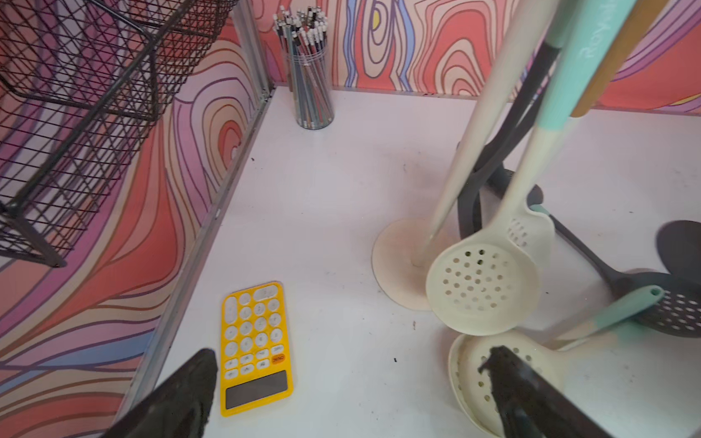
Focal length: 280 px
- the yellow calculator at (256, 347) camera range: 36.9 cm
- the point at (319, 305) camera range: 40.4 cm
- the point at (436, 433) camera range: 33.3 cm
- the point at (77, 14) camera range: 26.8 cm
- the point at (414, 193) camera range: 49.7 cm
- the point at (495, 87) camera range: 19.1 cm
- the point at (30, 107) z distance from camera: 24.1 cm
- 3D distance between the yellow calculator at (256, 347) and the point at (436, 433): 23.6 cm
